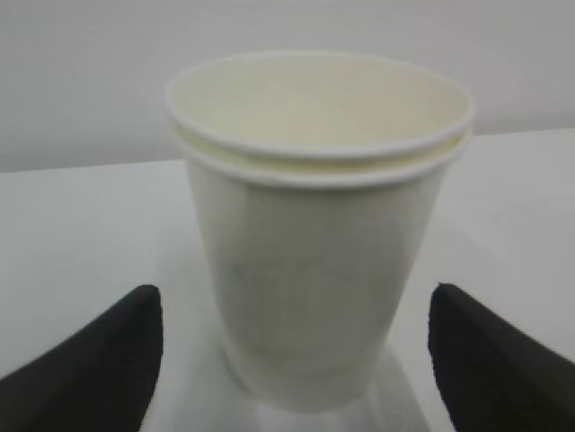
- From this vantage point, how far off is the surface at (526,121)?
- It's about 31.2 centimeters away.
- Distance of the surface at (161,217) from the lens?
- It's about 19.2 centimeters away.
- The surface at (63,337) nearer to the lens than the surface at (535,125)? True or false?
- true
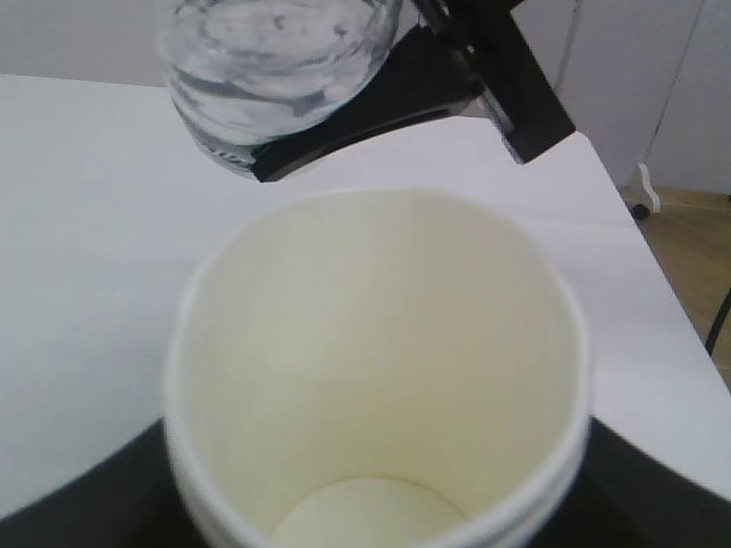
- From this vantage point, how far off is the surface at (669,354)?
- It's about 25.1 centimeters away.
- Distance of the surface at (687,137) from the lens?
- It's about 159.6 centimeters away.
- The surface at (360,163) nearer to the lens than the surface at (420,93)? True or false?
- false
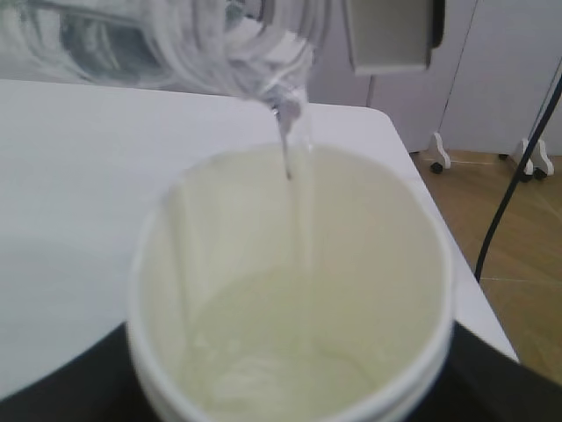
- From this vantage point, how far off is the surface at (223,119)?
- It's about 43.9 centimeters away.
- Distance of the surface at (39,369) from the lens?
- It's about 19.4 centimeters away.
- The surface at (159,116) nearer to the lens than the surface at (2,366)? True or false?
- false
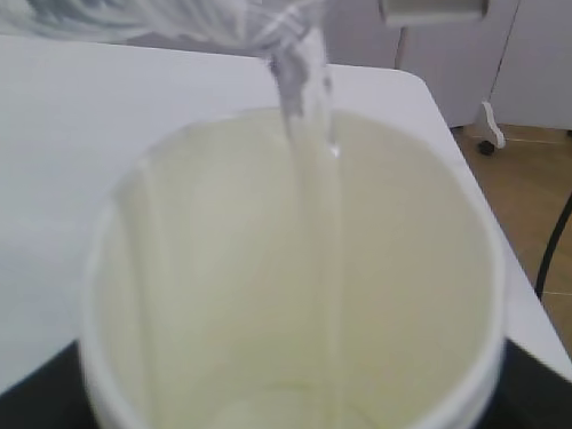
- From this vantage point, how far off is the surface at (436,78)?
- It's about 163.5 centimeters away.
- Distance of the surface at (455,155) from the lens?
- It's about 37.0 centimeters away.
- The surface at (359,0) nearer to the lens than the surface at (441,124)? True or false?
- false
